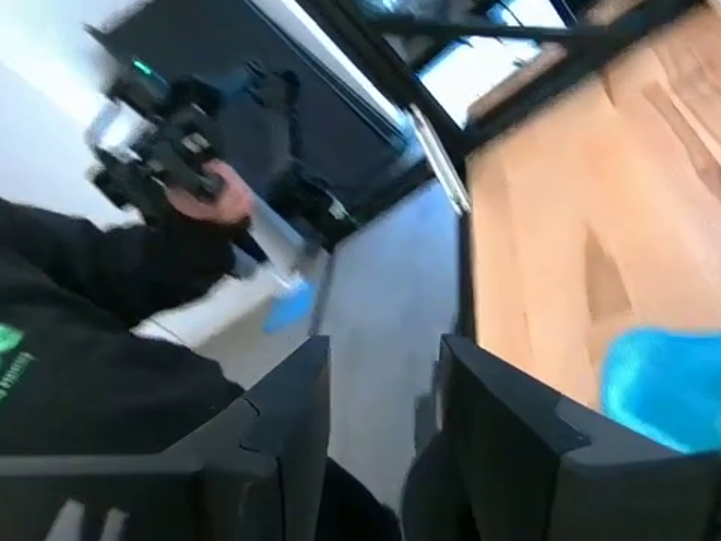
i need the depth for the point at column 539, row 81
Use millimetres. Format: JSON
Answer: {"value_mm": 661}
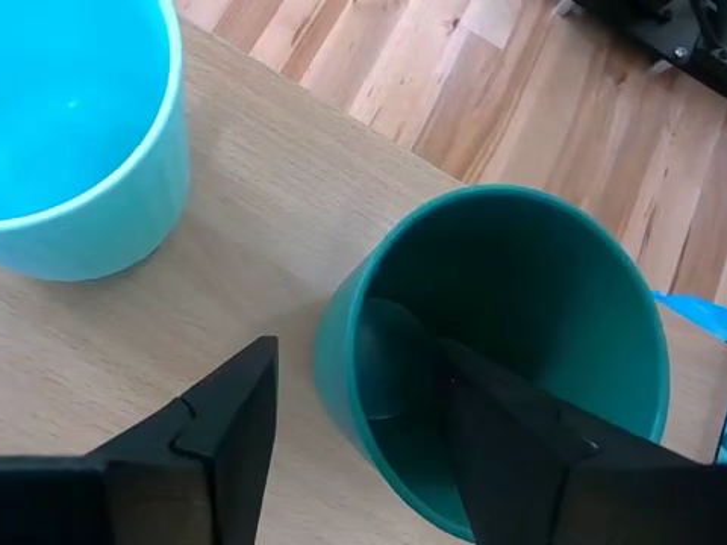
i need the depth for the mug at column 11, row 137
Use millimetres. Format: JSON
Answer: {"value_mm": 174}
